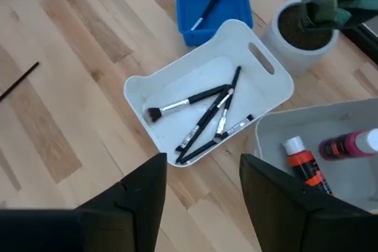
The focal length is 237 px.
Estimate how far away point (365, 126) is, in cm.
35.0
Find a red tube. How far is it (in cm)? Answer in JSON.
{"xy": [305, 168], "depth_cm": 32.4}
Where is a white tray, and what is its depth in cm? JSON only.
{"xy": [280, 80], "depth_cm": 32.6}
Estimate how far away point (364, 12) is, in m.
0.245
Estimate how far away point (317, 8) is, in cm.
26.4
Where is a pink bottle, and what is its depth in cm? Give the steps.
Location: (349, 144)
Opposite edges: (353, 132), (357, 157)
Span in pixels = sqrt((357 - 353)^2 + (157 - 132)^2) = 25 px
True span ≈ 3.0 cm
Distance from the camera = focal length * true span / span in pixels = 237 * 3.0 / 25 = 28.4 cm
